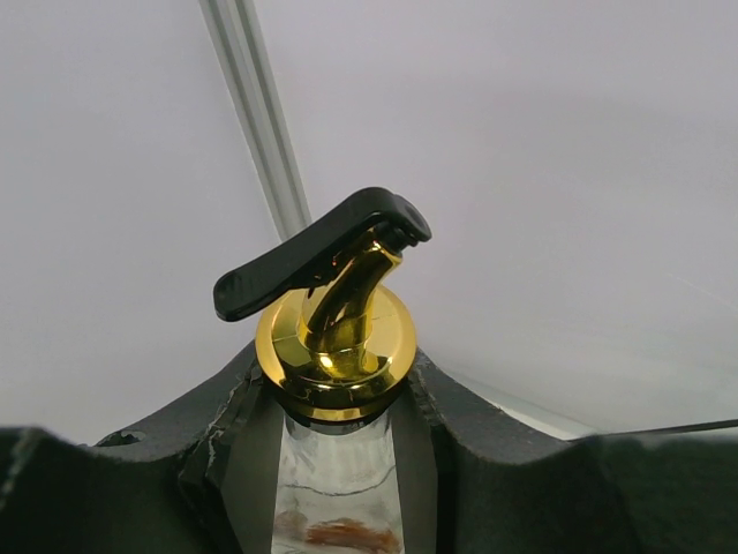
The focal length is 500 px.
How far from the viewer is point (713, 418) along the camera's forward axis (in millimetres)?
504

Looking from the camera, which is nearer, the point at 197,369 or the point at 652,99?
the point at 652,99

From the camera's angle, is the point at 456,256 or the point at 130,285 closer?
the point at 130,285

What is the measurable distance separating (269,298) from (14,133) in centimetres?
30.7

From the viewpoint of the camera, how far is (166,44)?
1.234 ft

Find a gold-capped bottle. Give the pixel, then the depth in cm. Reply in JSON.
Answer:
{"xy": [338, 346], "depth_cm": 10.4}

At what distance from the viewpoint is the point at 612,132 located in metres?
0.35

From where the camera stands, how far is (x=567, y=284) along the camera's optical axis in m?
0.47

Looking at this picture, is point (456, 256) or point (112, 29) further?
point (456, 256)

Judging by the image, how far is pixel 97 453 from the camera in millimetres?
40

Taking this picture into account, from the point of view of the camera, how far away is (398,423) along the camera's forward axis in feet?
0.39

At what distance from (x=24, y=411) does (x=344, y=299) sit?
368 mm

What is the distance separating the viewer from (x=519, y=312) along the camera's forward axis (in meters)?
0.53

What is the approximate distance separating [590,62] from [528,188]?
111 mm

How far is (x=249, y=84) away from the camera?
0.44 metres

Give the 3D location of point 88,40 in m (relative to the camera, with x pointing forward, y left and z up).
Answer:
(0.325, 0.189, 0.159)

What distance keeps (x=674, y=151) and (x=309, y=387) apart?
0.33 meters

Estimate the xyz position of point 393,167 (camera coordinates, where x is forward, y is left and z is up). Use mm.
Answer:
(462, -22, 100)
